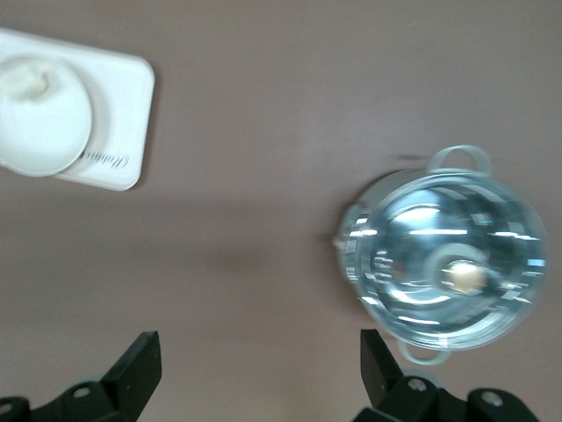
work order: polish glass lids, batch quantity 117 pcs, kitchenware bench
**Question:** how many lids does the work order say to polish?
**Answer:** the work order says to polish 117 pcs.

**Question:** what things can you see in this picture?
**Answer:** there's a pot with a clear lid, a white rounded-corner object with a round white piece on top, and black gripper fingers at the bottom.

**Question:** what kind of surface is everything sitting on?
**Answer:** a plain brownish-grey surface

**Question:** the point at x=39, y=132 further than 800 mm from cam
**Answer:** no

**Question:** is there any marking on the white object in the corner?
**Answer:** yes, some small grey lettering

**Question:** Camera distance of the point at x=165, y=349 (mm)? No need to be exact.
**Answer:** Somewhere near 627 mm.

